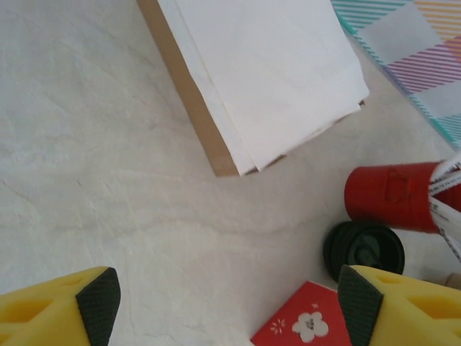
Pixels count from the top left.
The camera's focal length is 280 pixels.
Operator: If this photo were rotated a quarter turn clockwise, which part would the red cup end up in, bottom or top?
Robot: bottom
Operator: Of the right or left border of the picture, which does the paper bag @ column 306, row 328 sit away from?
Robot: left
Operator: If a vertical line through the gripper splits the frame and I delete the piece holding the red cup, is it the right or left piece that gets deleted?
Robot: right
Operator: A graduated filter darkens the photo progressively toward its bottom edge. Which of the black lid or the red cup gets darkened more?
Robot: the black lid
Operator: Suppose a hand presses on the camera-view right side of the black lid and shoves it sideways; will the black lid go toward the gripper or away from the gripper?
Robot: toward the gripper
